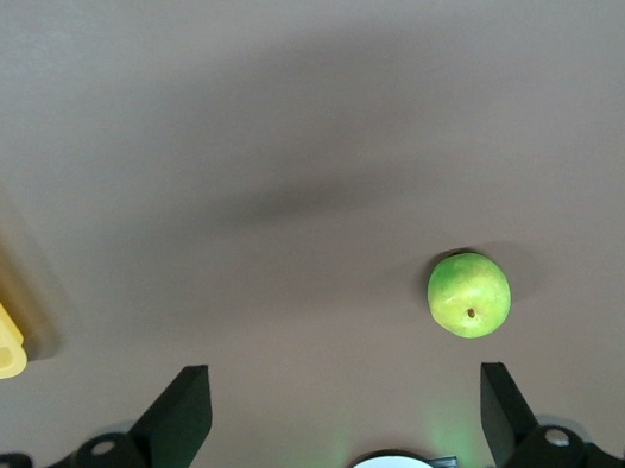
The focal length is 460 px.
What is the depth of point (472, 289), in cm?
43.2
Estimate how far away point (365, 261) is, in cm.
49.4
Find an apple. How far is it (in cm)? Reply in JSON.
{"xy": [469, 291], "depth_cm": 43.2}
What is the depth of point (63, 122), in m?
0.430
